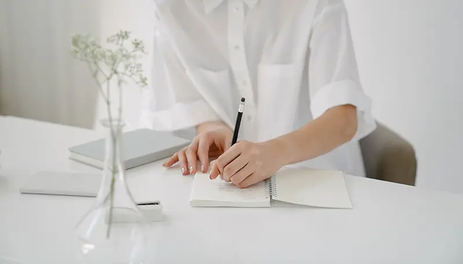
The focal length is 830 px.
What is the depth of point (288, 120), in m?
1.797
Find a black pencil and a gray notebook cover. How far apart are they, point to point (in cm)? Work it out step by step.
Black pencil: pixel (238, 121), depth ≈ 151.3 cm
Gray notebook cover: pixel (131, 148), depth ≈ 154.3 cm
Gap across the image ≈ 20.3 cm
Depth gap = 154.3 - 151.3 = 3.0 cm
Distance = √(gap across the image² + depth gap²) = √(20.3² + 3.0²) = 20.5 cm
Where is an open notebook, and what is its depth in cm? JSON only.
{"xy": [274, 190], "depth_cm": 137.3}
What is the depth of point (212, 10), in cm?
178.4
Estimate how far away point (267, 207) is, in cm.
132.7
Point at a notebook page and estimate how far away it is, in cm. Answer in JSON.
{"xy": [226, 194], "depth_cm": 136.0}
